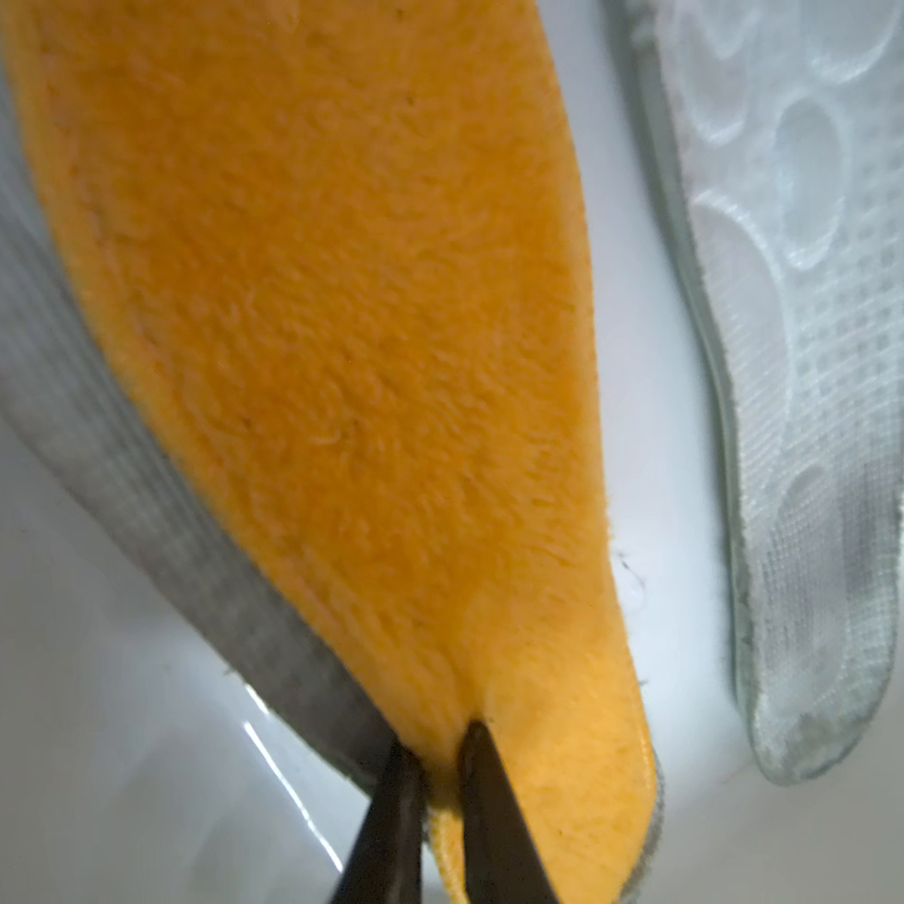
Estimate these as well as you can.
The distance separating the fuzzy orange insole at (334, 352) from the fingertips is 2.8 in.
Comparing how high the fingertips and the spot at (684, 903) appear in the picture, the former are higher.
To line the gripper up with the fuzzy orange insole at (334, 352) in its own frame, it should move 0.7 in left and 2.7 in up.
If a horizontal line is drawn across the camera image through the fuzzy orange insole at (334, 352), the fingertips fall below it.
